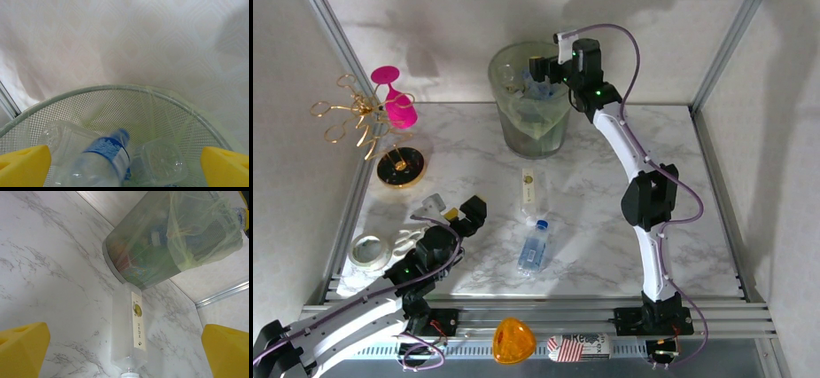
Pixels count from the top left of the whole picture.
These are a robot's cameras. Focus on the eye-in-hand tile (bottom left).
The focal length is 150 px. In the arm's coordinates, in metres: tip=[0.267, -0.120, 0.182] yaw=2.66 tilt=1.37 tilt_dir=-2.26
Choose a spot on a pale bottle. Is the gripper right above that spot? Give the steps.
Pale bottle: at (129, 331)
Spot straight below the gripper: (22, 375)
Offset right in the image ≈ 0.131 m
Offset up in the image ≈ 0.088 m
Image right, in the arm's axes = (cos(yaw), sin(yaw)) = (cos(2.66), sin(2.66)) = (-0.886, 0.463)
Image up, in the arm's axes = (-sin(yaw), cos(yaw)) = (-0.463, -0.886)
Move = offset right × image right + offset up × image up = 0.131 × (-0.886, 0.463) + 0.088 × (-0.463, -0.886) = (-0.157, -0.017) m
New position = tip + move = (0.267, -0.120) + (-0.157, -0.017) = (0.110, -0.137) m
Length of the move = √((-0.157)² + (-0.017)²) = 0.158 m
Lined up (within 0.02 m)? 0.158 ≥ 0.02, so no
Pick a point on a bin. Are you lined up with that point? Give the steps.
Bin: at (155, 241)
Spot straight below the gripper: (22, 375)
Offset right in the image ≈ 0.113 m
Offset up in the image ≈ 0.263 m
Image right, in the arm's axes = (cos(yaw), sin(yaw)) = (cos(2.66), sin(2.66)) = (-0.886, 0.463)
Image up, in the arm's axes = (-sin(yaw), cos(yaw)) = (-0.463, -0.886)
Move = offset right × image right + offset up × image up = 0.113 × (-0.886, 0.463) + 0.263 × (-0.463, -0.886) = (-0.222, -0.181) m
New position = tip + move = (0.267, -0.120) + (-0.222, -0.181) = (0.045, -0.301) m
Length of the move = √((-0.222)² + (-0.181)²) = 0.286 m
Lined up (within 0.02 m)? 0.286 ≥ 0.02, so no
